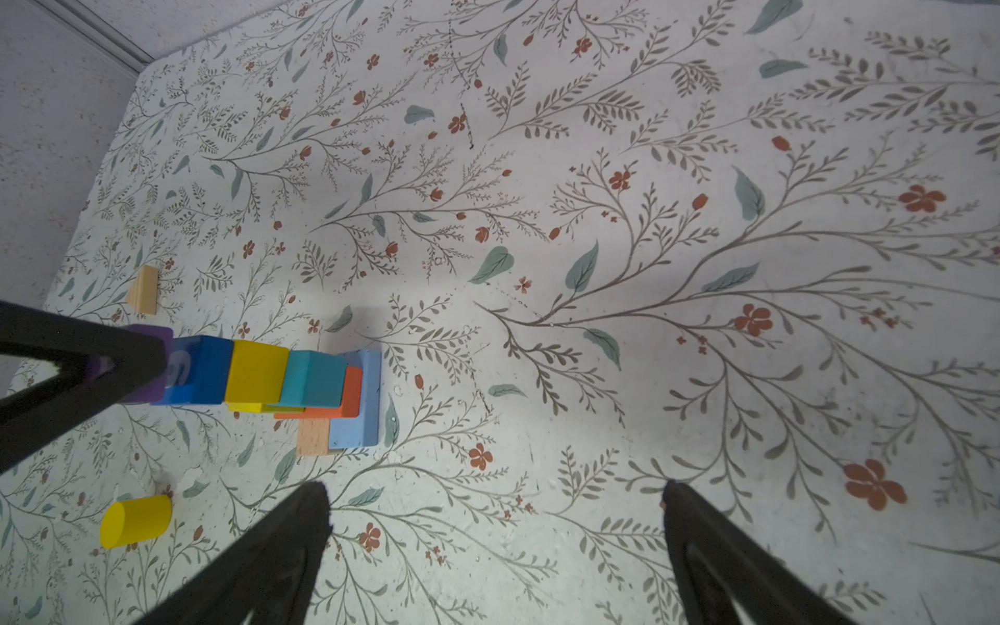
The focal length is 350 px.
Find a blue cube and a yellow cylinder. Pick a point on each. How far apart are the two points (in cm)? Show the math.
Blue cube: pixel (314, 372), depth ≈ 20.0 cm
Yellow cylinder: pixel (137, 519), depth ≈ 26.8 cm
Gap in the image plane ≈ 20.9 cm
Depth gap = 26.8 - 20.0 = 6.8 cm
Total distance = √(gap in the image plane² + depth gap²) = √(20.9² + 6.8²) = 22.0 cm
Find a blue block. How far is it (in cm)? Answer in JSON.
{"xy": [199, 359], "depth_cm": 16.2}
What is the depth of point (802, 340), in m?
0.17
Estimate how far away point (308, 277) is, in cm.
30.2
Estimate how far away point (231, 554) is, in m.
0.07
